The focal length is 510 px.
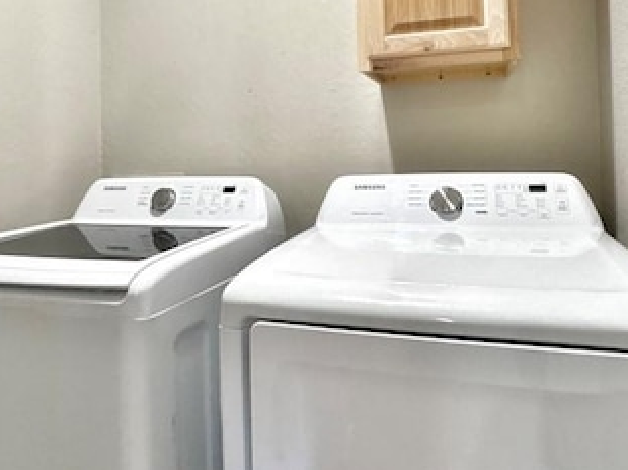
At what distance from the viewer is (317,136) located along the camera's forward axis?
1.61 meters

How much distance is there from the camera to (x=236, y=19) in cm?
162

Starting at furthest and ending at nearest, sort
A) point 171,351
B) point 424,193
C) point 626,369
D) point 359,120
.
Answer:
point 359,120
point 424,193
point 171,351
point 626,369

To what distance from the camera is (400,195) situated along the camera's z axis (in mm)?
1349

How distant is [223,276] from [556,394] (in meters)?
0.65

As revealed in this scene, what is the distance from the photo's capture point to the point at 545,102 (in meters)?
1.44

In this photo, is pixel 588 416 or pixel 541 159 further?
pixel 541 159

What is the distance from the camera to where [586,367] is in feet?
2.26

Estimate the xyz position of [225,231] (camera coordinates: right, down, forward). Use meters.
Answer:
(-0.22, -0.02, 1.25)

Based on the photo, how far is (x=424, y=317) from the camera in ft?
2.42

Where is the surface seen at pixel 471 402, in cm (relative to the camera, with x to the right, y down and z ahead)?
(20, 21, 73)

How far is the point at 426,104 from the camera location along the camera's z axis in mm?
1512

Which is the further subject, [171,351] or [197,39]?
[197,39]

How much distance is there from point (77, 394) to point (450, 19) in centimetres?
112

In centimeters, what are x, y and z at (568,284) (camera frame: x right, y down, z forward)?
(37, 6, 80)

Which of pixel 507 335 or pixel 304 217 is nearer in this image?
pixel 507 335

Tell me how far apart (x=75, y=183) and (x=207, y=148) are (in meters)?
0.47

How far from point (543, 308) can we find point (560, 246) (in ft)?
1.44

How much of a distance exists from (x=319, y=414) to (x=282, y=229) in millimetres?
796

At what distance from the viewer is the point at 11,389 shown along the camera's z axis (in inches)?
36.9

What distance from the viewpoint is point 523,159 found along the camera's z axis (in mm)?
1473

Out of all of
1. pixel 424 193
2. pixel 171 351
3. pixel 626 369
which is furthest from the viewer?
pixel 424 193

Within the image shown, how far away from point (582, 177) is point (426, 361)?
98 cm
